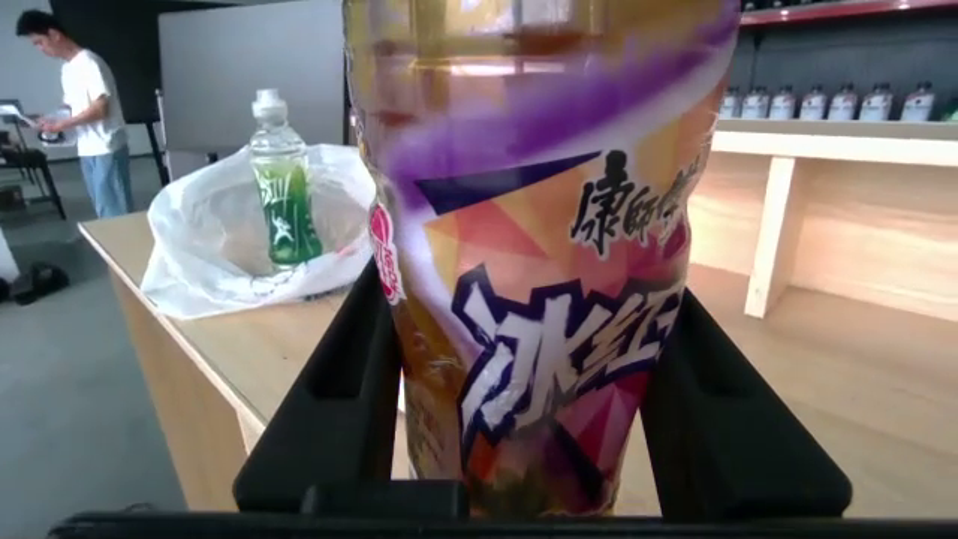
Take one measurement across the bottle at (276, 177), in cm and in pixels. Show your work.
Physical span ~ 6.5 cm
Endpoints: (256, 181), (308, 173)
Span in the image = sqrt((308 - 256)**2 + (181 - 173)**2) = 53 px
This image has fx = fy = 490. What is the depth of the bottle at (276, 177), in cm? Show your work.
Distance = focal length * physical span / span in the image = 490 * 6.5 / 53 = 60.1 cm
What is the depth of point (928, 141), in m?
0.36
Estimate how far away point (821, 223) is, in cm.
50.6
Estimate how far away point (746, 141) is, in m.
0.45
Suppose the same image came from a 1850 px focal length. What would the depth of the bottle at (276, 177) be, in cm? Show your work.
Distance = focal length * physical span / span in the image = 1850 * 6.5 / 53 = 226.9 cm
